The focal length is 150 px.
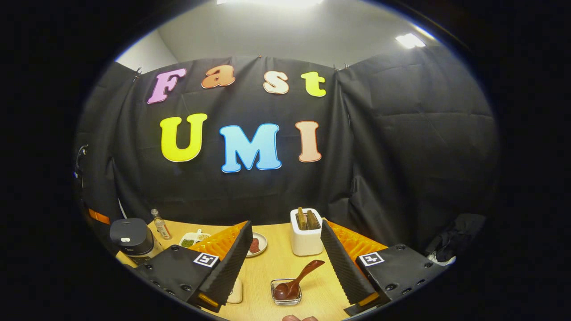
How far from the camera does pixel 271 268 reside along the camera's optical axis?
0.404m

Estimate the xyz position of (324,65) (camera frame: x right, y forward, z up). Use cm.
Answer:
(39.0, 105.7, 109.5)

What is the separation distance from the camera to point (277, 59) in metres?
0.890

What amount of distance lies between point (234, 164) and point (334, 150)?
27.79 inches

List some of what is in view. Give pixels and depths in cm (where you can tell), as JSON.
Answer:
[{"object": "white chopstick holder", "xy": [305, 235], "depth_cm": 45.3}, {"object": "cooker", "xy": [130, 235]}, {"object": "small glass dish", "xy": [286, 294]}, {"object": "wooden spoon", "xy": [299, 277]}]

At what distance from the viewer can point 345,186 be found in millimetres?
980

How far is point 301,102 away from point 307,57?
2.274 ft

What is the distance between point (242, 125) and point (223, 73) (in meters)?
0.520

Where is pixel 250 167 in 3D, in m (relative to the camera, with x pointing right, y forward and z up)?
(-0.215, 0.860, -0.026)

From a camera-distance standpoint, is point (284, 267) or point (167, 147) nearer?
point (284, 267)

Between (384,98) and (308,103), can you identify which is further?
(308,103)

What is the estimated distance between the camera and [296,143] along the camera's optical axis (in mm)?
954

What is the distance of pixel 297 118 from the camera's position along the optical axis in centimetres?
95.9

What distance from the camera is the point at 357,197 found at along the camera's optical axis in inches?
34.81

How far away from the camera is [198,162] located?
0.749 meters

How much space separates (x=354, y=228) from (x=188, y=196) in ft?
3.766

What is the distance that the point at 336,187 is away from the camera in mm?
990

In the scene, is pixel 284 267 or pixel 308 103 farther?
pixel 308 103
